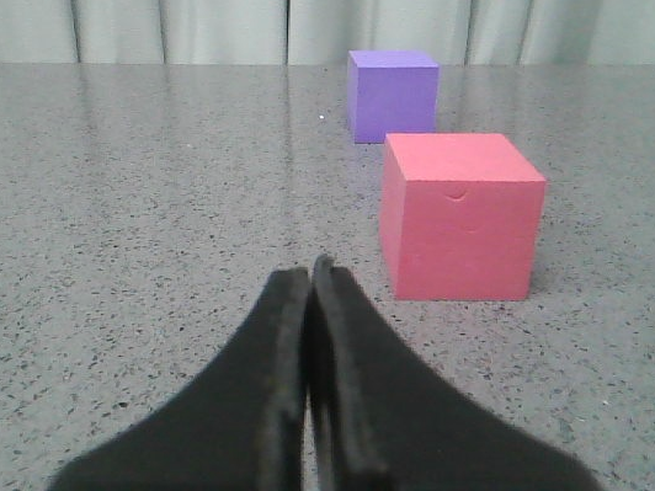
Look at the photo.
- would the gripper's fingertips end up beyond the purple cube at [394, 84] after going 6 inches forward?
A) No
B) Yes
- A) No
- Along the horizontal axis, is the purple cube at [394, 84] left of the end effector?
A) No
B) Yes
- A) No
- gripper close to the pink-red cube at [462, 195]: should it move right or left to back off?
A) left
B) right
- A) left
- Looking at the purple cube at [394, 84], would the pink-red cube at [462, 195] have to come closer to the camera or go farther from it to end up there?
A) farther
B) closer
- A) farther
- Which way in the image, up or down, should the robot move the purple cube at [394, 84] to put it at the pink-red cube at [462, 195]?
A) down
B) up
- A) down
